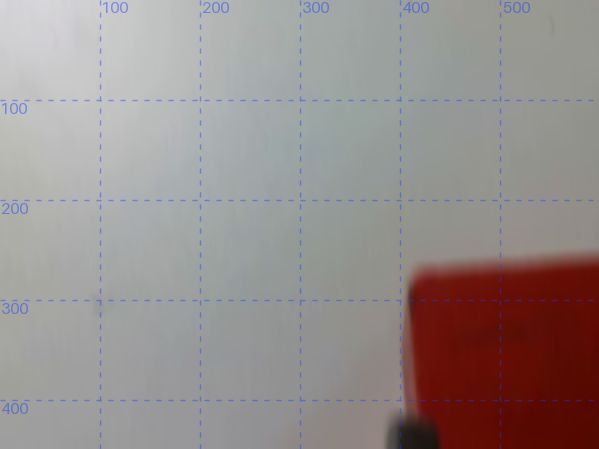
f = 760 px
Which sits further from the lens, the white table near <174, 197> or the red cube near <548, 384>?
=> The white table
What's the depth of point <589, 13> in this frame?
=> Roughly 22.4 cm
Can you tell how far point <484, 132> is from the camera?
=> Roughly 21.1 cm
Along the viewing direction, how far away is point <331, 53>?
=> Roughly 22.6 cm
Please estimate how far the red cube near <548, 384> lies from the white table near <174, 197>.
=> Roughly 11.9 cm
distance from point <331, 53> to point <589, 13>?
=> Roughly 7.6 cm
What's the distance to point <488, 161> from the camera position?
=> Roughly 20.7 cm
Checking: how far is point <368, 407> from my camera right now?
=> Roughly 18.2 cm
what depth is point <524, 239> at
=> Roughly 19.6 cm
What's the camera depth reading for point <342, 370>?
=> Roughly 18.6 cm
